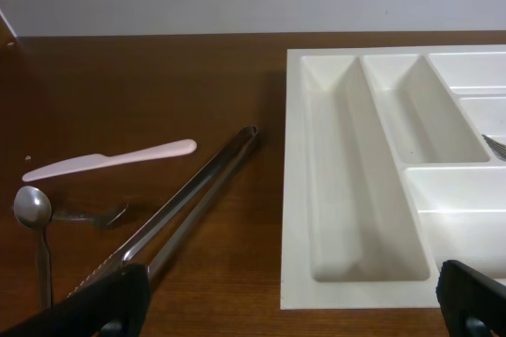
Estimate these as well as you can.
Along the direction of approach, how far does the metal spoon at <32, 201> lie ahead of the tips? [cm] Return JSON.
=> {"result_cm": 15.6}
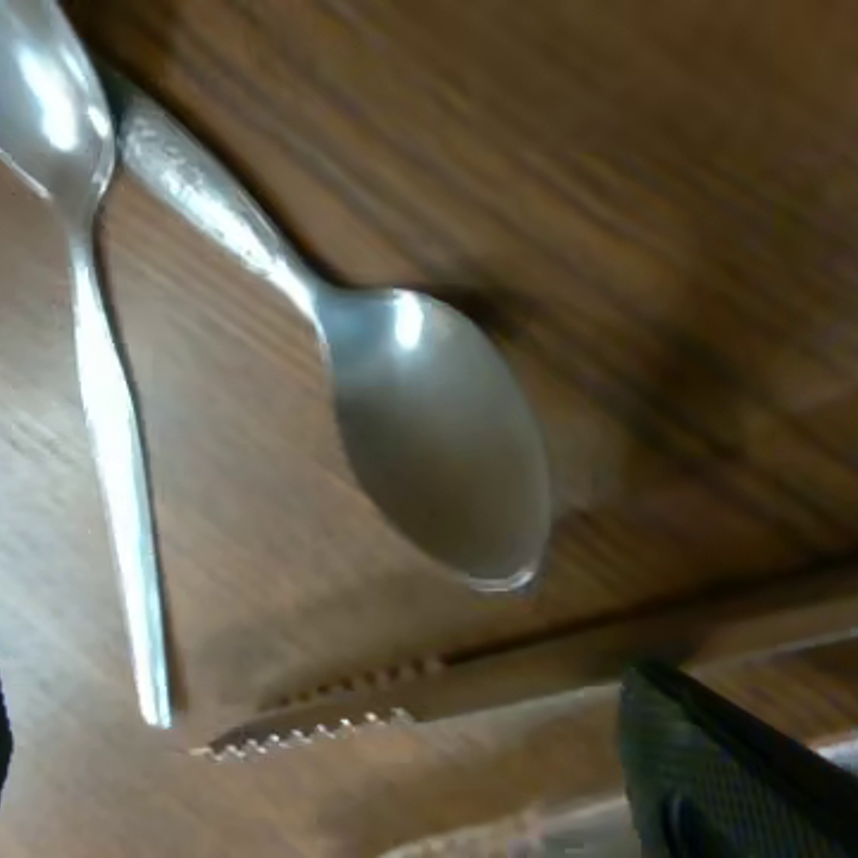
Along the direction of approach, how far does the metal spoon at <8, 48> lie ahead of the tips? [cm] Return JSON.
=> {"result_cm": 5.3}
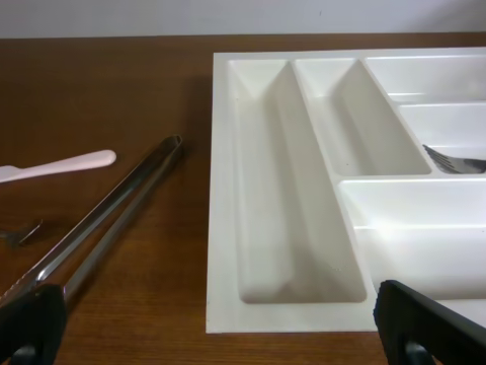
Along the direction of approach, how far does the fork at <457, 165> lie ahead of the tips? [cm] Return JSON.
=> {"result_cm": 22.8}
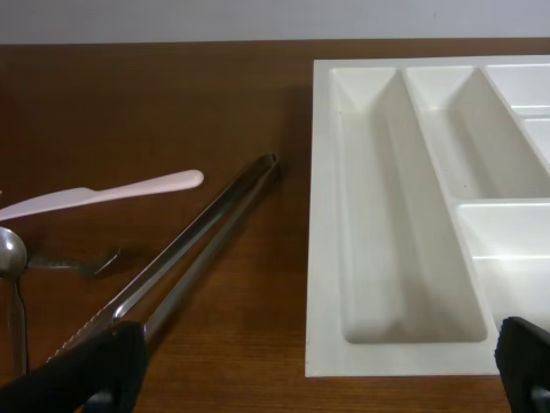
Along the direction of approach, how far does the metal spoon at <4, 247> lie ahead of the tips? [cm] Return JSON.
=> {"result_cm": 15.5}
